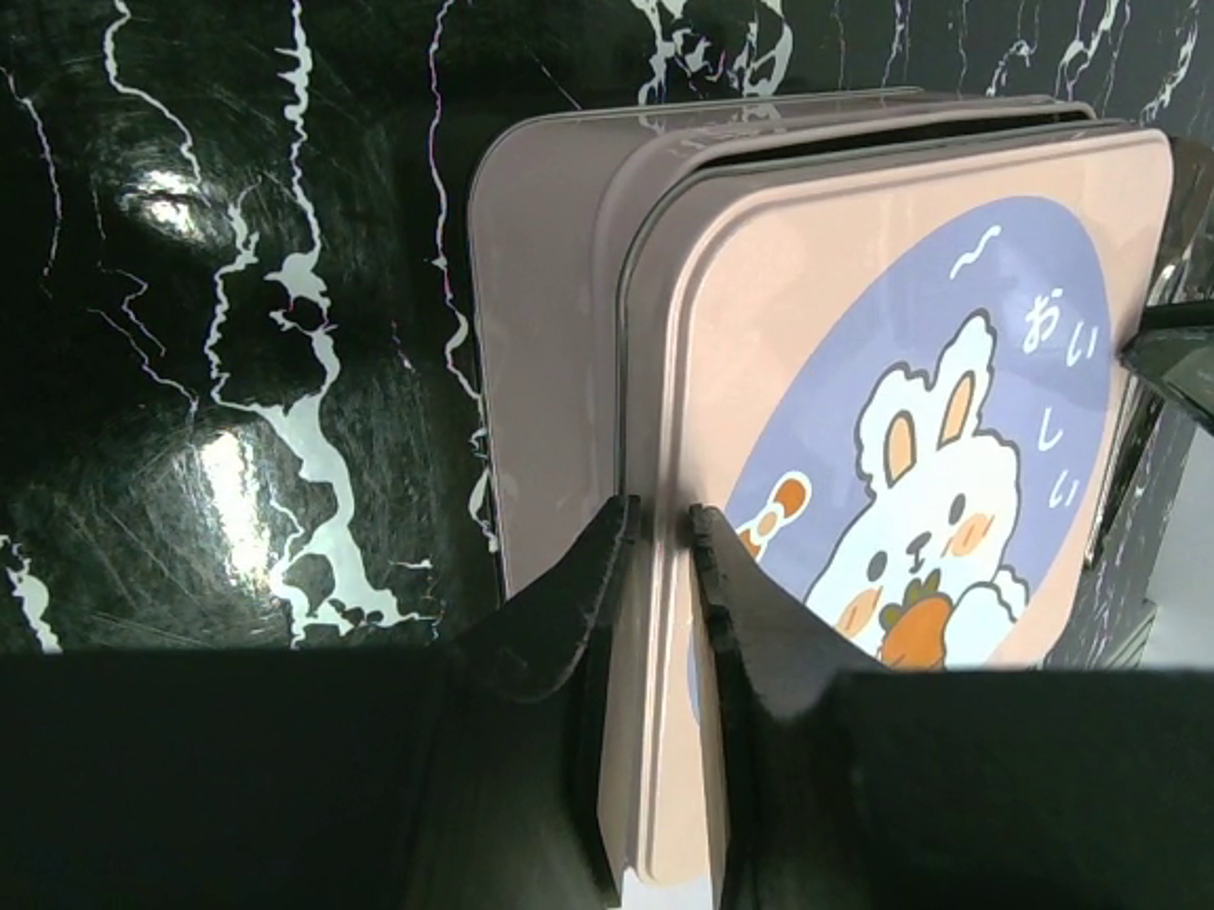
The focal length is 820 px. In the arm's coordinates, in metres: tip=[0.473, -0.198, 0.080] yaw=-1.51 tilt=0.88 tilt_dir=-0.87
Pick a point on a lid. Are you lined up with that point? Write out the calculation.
Lid: at (869, 342)
Spot straight below the gripper: (584, 474)
Offset right in the picture: about 0.051 m
Offset up in the picture: about 0.024 m
Picture right, in the arm's axes = (cos(yaw), sin(yaw)) = (cos(-1.51), sin(-1.51)) = (0.061, -0.998)
Picture up, in the arm's axes = (-sin(yaw), cos(yaw)) = (0.998, 0.061)
Move = offset right * picture right + offset up * picture up = 0.051 * (0.061, -0.998) + 0.024 * (0.998, 0.061) = (0.027, -0.049) m
New position = tip + move = (0.473, -0.198) + (0.027, -0.049) = (0.500, -0.247) m
Length of the move = sqrt(0.027^2 + (-0.049)^2) = 0.056 m
Lined up (within 0.02 m)? 0.056 >= 0.02, so no
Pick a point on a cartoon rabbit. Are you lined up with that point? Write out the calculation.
Cartoon rabbit: at (915, 584)
Spot straight below the gripper: (584, 474)
Offset right in the picture: about 0.091 m
Offset up in the picture: about -0.054 m
Picture right, in the arm's axes = (cos(yaw), sin(yaw)) = (cos(-1.51), sin(-1.51)) = (0.061, -0.998)
Picture up, in the arm's axes = (-sin(yaw), cos(yaw)) = (0.998, 0.061)
Move = offset right * picture right + offset up * picture up = 0.091 * (0.061, -0.998) + (-0.054) * (0.998, 0.061) = (-0.048, -0.094) m
New position = tip + move = (0.473, -0.198) + (-0.048, -0.094) = (0.425, -0.292) m
Length of the move = sqrt((-0.048)^2 + (-0.094)^2) = 0.106 m
Lined up (within 0.02 m)? 0.106 >= 0.02, so no
